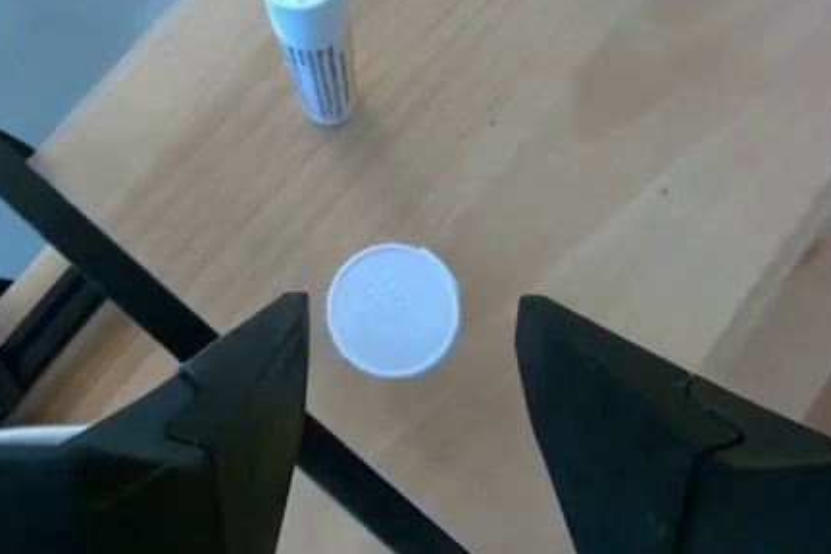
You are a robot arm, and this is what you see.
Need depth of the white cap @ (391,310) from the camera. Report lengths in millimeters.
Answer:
About 123 millimeters from the camera.
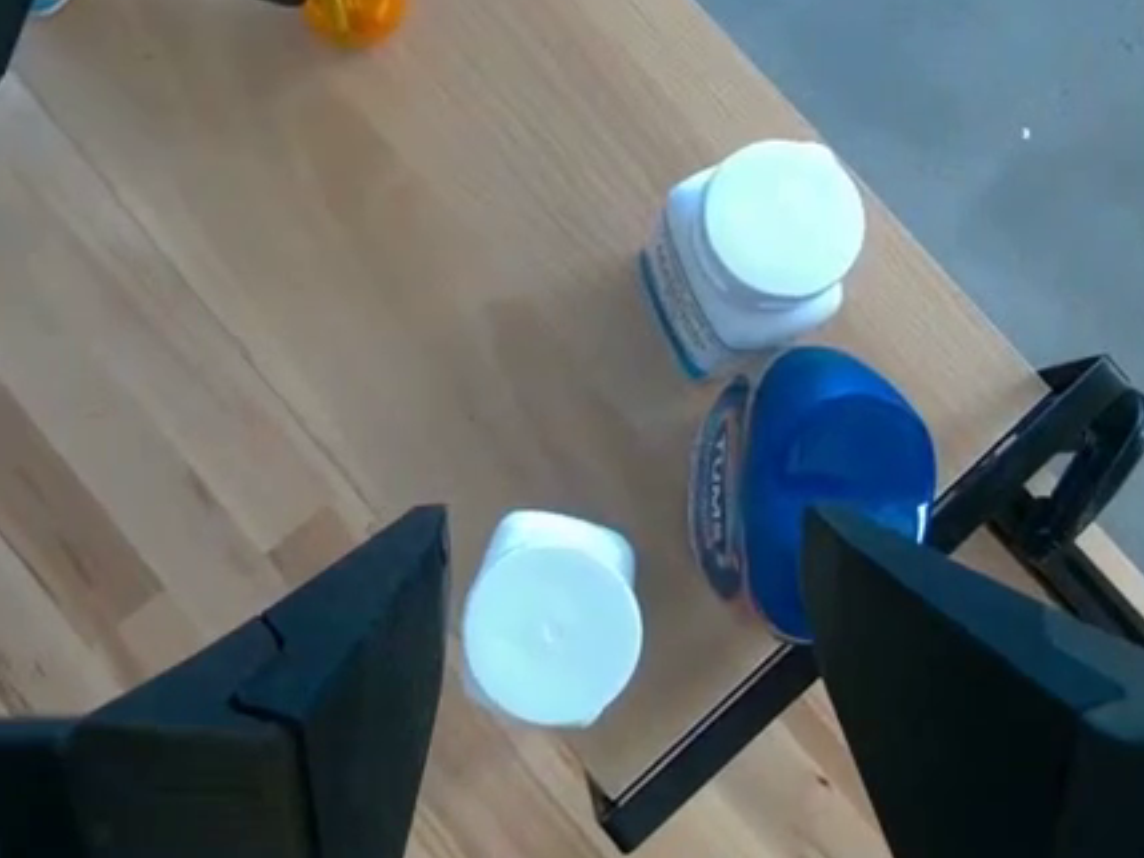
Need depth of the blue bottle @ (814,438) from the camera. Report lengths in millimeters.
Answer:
About 190 millimeters from the camera.
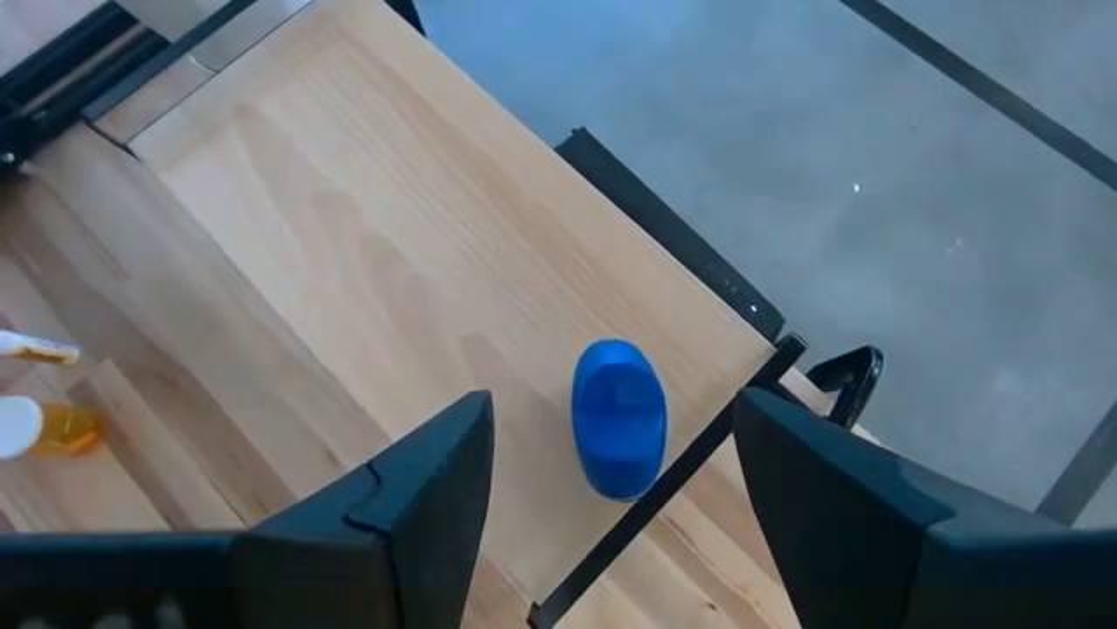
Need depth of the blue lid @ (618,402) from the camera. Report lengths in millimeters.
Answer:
About 237 millimeters from the camera.
